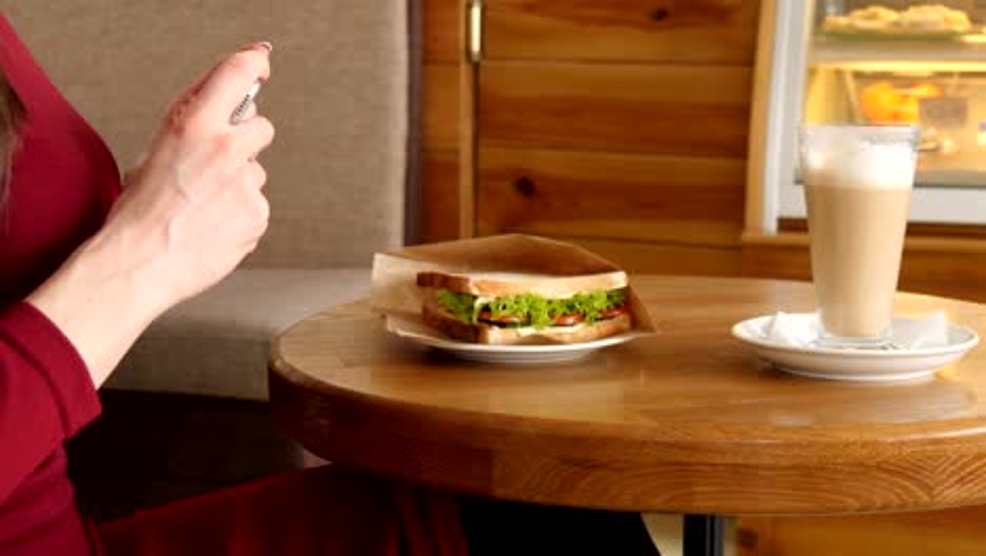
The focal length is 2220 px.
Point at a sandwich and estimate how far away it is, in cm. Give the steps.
Location: (525, 306)
Edges: (422, 304), (628, 308)
Size in pixels = √((628 - 422)² + (308 - 304)²) = 206 px
Real size ≈ 13.8 cm
Depth = focal length · real size / size in pixels = 2220 · 13.8 / 206 = 148.7 cm
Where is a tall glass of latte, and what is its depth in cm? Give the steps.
Location: (856, 226)
Edges: (854, 346), (858, 127)
Size in pixels = √((858 - 854)² + (346 - 127)²) = 219 px
Real size ≈ 14.6 cm
Depth = focal length · real size / size in pixels = 2220 · 14.6 / 219 = 148.0 cm
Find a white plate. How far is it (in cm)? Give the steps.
Location: (502, 350)
Edges: (388, 329), (641, 335)
Size in pixels = √((641 - 388)² + (335 - 329)²) = 253 px
Real size ≈ 17.2 cm
Depth = focal length · real size / size in pixels = 2220 · 17.2 / 253 = 150.9 cm
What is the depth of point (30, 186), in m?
1.40
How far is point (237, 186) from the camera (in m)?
1.32
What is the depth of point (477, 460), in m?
1.33
